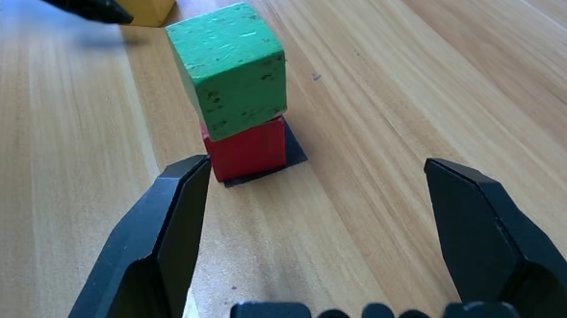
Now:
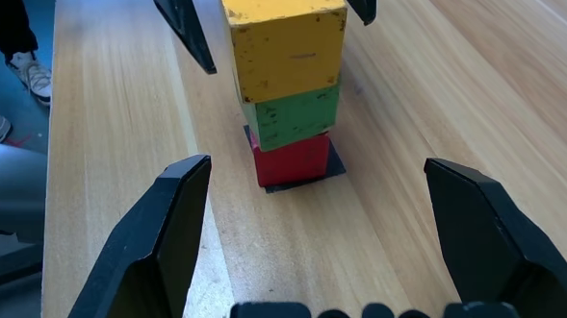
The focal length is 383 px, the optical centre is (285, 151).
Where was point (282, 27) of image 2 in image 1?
moved
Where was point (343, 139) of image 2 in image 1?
[303, 127]
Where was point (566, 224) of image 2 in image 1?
[532, 193]
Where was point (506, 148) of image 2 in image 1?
[469, 123]
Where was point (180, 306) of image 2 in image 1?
on the gripper
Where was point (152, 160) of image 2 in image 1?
[104, 164]
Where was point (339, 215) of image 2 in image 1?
[302, 204]
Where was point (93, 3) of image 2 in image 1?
[40, 9]
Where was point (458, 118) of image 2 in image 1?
[419, 97]
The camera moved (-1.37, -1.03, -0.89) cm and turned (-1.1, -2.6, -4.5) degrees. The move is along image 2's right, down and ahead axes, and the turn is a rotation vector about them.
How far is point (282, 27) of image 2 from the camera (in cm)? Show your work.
Same point in image 1: it moved, so can't triangulate
Depth by eye ≈ 12.7 cm
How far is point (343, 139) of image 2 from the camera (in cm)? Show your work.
Same point in image 1: (303, 127)
Lens distortion: small
With the camera's turn undone = (303, 127) rotated by (1.1, 2.6, 4.5) degrees = (323, 122)
Shift in x = 323 − 343 = -20 px
Pixels from centre = 323 − 285 = 38 px
Depth = (focal length × move right − pixels from centre × move ahead) / shift = (383 × (-1.37) − 38 × (-0.89)) / (-20) = (-524.71 − (-33.82)) / (-20) = -490.89 / (-20) = 24.5 cm
